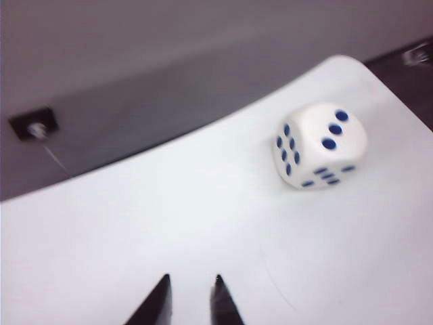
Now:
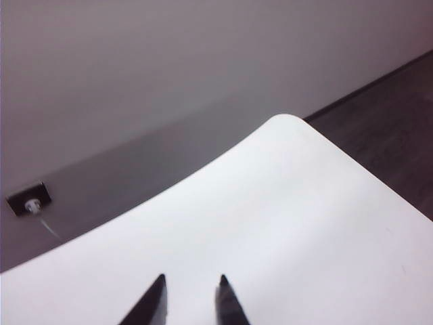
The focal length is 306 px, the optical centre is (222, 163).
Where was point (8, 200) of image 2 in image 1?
[10, 121]
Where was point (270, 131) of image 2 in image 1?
[326, 74]
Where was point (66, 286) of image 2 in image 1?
[77, 230]
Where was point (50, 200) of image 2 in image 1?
[57, 127]
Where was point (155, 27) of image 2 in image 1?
out of view
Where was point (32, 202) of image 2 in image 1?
[37, 126]
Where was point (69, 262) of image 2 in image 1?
[81, 201]
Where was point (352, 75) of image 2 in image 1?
[398, 29]
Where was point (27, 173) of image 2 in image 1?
[32, 92]
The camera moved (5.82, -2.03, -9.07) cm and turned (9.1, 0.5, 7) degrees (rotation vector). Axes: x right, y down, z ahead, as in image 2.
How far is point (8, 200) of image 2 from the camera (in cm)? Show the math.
Match in image 1: (10, 121)
Lens distortion: small
With the camera's turn undone = (10, 121) rotated by (-9.1, -0.5, -7) degrees = (6, 196)
Shift in y = 196 − 200 = -4 px, too small to triangulate
Depth ≈ 75.2 cm
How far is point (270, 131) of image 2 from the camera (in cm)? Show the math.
Match in image 1: (326, 74)
Lens distortion: small
With the camera's turn undone = (326, 74) rotated by (-9.1, -0.5, -7) degrees = (311, 114)
Shift in x = 311 − 270 = 41 px
Pixels from centre = 311 − 222 = 89 px
Depth = (focal length × move right − pixels from centre × move ahead) ÷ shift = (306 × 5.82 − 89 × (-9.07)) ÷ 41 = (1780.92 − (-807.23)) ÷ 41 = 2588.15 ÷ 41 = 63.1 cm
